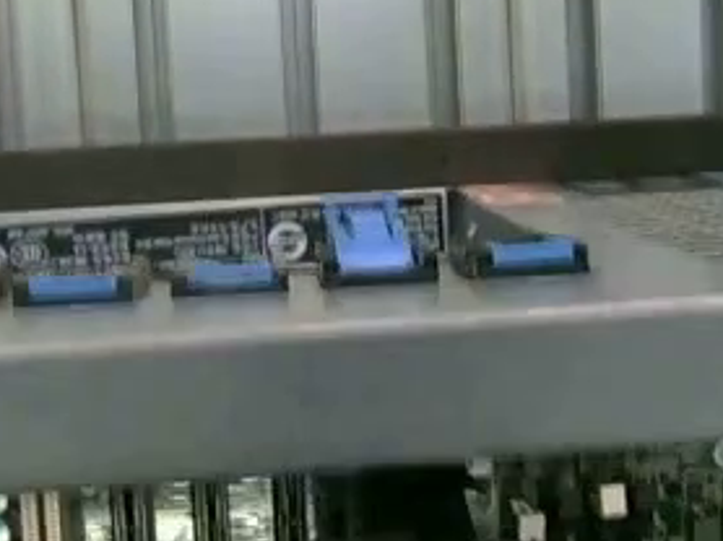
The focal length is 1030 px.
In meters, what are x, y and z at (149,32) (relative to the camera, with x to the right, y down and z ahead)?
(-0.057, -0.064, 0.271)

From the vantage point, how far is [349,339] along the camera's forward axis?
11.6 cm

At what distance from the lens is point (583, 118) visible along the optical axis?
0.287 meters

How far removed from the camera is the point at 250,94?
0.276 m

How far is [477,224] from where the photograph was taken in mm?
236

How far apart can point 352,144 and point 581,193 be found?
0.201 feet

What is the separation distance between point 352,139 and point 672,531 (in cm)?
13.8

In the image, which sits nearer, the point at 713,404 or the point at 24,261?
the point at 713,404

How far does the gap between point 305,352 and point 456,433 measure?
2.0 centimetres

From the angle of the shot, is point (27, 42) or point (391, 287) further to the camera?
point (27, 42)

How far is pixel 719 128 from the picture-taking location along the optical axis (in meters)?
0.273

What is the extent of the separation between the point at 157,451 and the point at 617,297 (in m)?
0.056

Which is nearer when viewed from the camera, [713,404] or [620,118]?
[713,404]

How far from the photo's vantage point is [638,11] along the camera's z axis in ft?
0.931

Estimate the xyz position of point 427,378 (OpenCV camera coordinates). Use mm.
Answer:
(7, 12, 118)

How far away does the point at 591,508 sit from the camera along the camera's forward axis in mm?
274

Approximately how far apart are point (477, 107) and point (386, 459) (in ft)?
0.590

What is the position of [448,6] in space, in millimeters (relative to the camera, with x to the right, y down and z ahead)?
(24, -73, 279)

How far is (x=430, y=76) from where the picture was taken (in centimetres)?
28.0

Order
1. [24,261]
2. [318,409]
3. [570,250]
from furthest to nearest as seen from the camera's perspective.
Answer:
[24,261]
[570,250]
[318,409]

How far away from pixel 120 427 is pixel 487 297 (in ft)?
0.150

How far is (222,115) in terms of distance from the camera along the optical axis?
276 millimetres

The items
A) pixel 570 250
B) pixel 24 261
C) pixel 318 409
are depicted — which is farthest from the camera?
pixel 24 261
